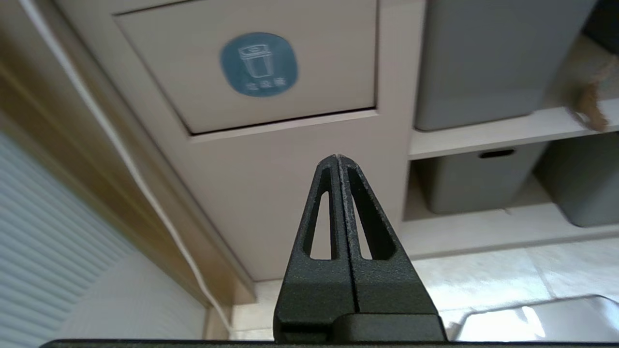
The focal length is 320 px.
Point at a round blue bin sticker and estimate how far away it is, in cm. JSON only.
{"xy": [258, 61], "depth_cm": 40.2}
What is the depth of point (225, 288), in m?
0.811
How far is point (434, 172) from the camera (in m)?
0.796
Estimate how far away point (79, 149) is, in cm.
41.3
